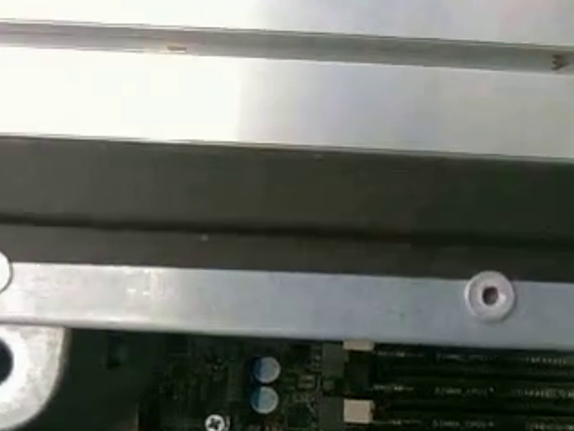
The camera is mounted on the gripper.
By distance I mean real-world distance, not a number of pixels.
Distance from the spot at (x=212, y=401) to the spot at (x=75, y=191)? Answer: approximately 15.6cm
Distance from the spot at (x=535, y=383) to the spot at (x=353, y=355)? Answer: approximately 5.7cm
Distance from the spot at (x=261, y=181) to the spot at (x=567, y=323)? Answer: approximately 3.3cm
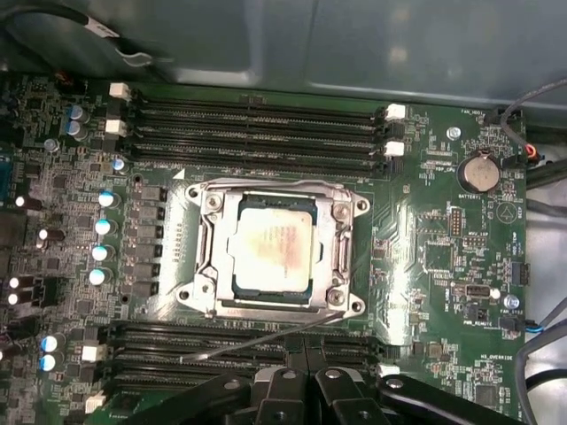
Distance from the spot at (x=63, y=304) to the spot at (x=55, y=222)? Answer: approximately 4.5cm
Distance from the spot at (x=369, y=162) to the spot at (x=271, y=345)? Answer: approximately 11.4cm
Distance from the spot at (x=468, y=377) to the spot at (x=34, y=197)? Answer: approximately 25.9cm
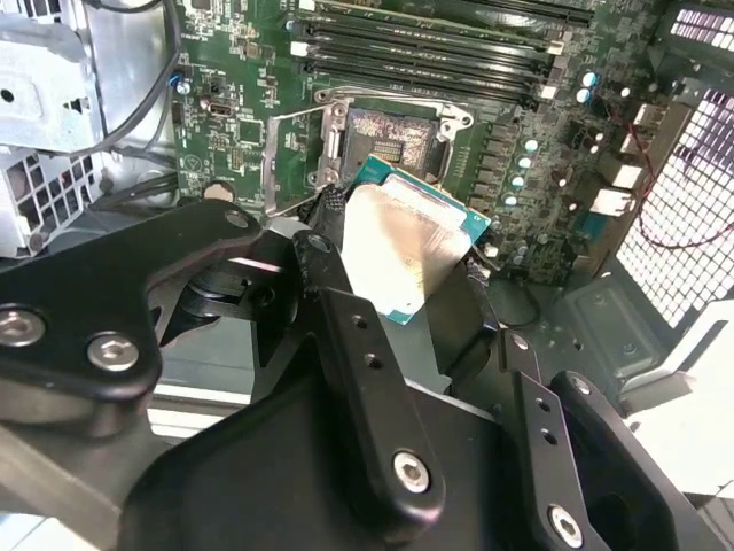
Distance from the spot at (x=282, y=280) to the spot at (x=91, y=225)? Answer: approximately 29.9cm
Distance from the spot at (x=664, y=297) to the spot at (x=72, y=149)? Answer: approximately 32.9cm
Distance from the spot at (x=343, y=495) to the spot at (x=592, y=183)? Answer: approximately 30.0cm
